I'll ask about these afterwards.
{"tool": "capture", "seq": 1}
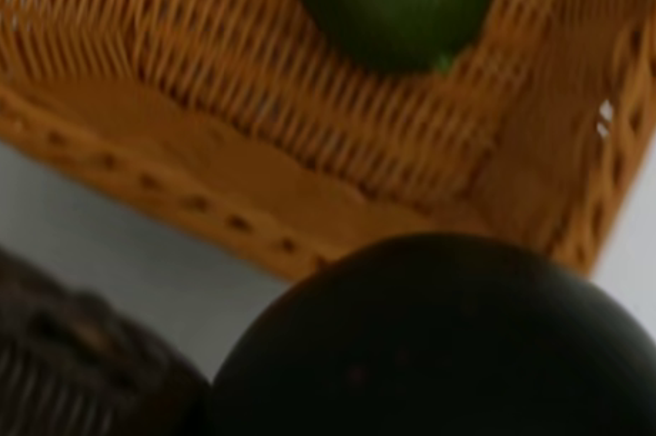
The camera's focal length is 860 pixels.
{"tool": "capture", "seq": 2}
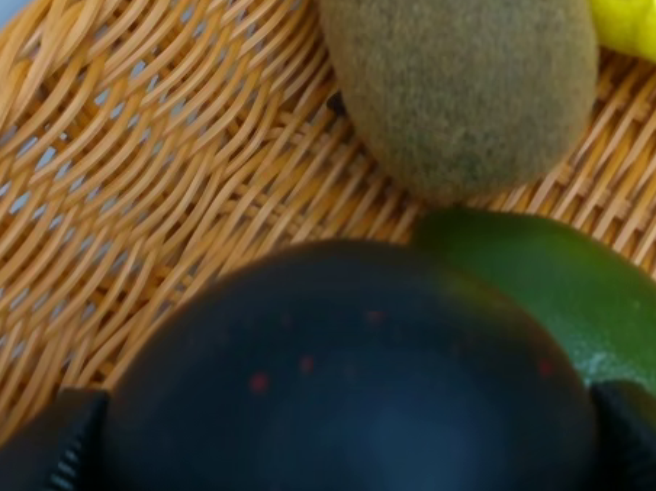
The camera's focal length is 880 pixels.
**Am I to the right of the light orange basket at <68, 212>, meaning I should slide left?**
yes

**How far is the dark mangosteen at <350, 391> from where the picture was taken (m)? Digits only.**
0.082

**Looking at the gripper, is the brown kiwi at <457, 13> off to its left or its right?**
right

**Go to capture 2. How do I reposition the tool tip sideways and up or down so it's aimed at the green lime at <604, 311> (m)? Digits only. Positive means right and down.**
0.042, -0.004

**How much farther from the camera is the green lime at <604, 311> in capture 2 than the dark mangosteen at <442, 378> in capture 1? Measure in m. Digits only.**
0.059

